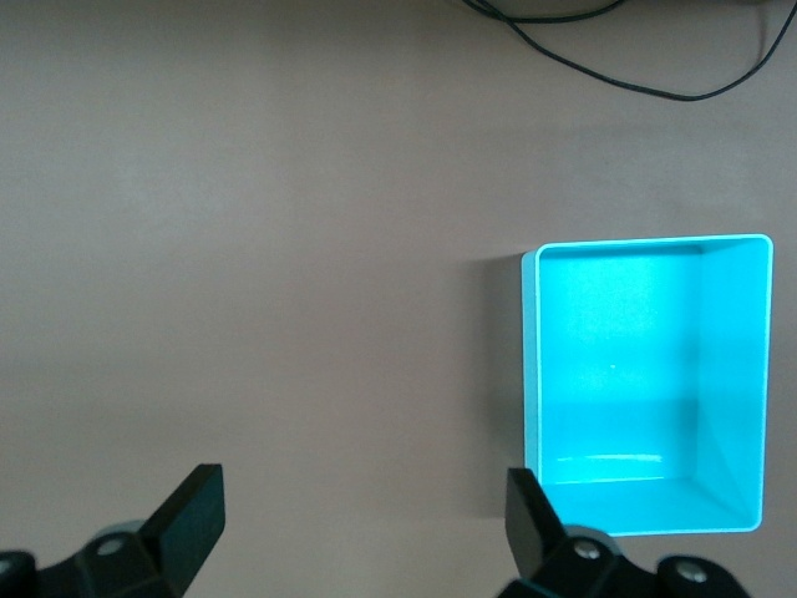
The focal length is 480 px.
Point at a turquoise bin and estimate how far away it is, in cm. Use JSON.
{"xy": [645, 330], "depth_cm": 59.9}
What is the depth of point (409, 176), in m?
0.579
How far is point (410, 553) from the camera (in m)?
0.635
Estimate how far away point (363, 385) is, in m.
0.609
